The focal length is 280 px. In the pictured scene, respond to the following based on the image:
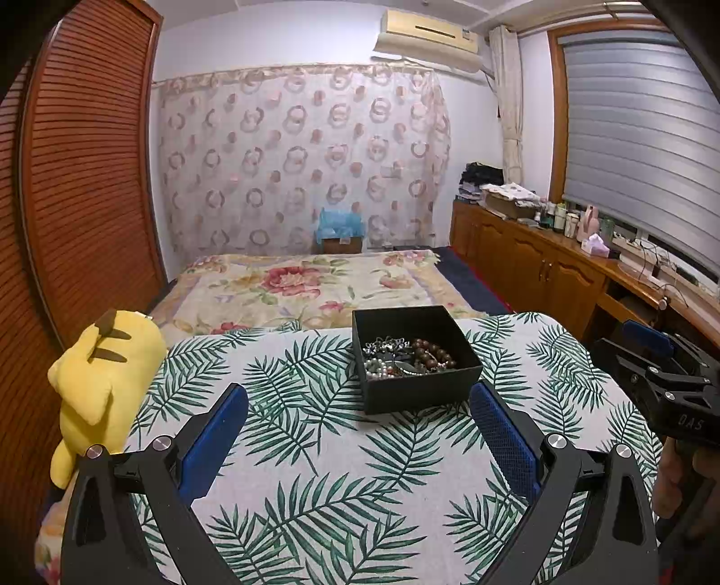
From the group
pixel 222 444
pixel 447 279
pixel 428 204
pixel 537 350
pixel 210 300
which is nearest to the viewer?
pixel 222 444

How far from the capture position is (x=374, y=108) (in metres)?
1.699

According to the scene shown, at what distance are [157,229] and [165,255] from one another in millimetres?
238

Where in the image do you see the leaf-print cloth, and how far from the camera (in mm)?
[314, 450], 242 mm

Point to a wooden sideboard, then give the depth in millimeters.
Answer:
(540,266), 1336 millimeters

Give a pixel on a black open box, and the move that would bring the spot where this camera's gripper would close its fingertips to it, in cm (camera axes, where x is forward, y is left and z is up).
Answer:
(416, 386), offset (13.4, -5.6, -4.6)

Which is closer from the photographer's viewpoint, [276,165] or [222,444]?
[222,444]

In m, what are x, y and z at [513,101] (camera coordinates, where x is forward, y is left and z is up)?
(1.471, -1.204, 1.606)

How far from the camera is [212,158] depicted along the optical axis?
1.628m

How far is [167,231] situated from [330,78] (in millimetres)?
1742

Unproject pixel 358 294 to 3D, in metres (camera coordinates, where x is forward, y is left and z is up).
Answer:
(1.126, 0.006, 0.047)

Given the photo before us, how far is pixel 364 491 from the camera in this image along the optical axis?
206 mm

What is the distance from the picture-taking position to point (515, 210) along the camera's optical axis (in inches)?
59.41

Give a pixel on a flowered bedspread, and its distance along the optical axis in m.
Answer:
(306, 288), 1.154 m

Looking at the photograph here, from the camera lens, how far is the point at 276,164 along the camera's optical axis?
1.785 meters

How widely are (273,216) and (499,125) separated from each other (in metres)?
2.109

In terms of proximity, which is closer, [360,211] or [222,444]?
[222,444]

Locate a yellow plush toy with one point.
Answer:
(105, 373)

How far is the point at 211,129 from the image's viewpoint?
1517mm

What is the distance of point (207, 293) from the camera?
3.368ft

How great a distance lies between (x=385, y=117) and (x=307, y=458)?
7.217 ft

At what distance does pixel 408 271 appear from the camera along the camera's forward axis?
52.96 inches

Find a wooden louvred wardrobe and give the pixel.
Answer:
(85, 179)
